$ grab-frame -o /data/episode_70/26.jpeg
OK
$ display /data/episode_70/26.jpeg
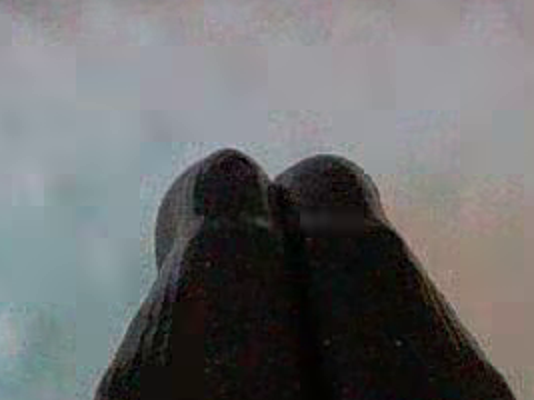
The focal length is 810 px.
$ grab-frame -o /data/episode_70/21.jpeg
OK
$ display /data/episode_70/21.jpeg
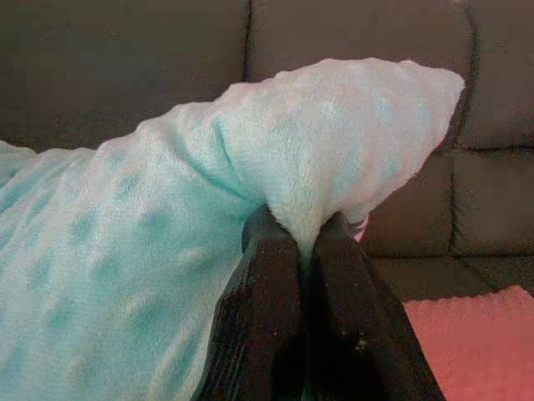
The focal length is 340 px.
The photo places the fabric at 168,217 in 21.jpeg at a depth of 4.0 in.
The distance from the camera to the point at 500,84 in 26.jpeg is 6.2 in.
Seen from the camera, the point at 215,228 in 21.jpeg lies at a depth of 4.1 in.
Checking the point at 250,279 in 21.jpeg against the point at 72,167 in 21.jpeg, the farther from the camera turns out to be the point at 72,167 in 21.jpeg.
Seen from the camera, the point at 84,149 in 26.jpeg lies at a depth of 5.6 in.
